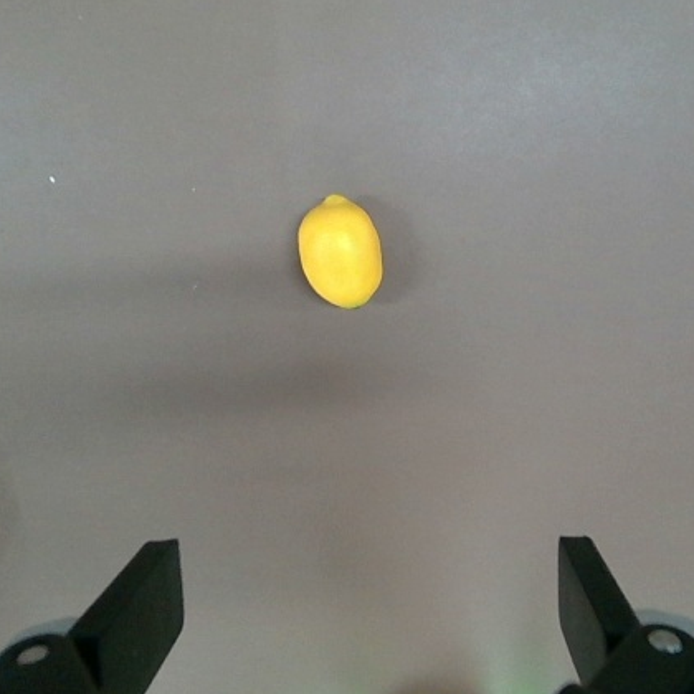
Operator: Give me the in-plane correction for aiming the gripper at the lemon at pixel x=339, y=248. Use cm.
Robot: left: 4.1 centimetres; up: 7.3 centimetres
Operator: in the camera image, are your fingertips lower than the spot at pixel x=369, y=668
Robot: no
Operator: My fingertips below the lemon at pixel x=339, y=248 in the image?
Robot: yes
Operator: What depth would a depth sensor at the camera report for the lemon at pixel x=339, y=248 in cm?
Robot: ~48.7 centimetres
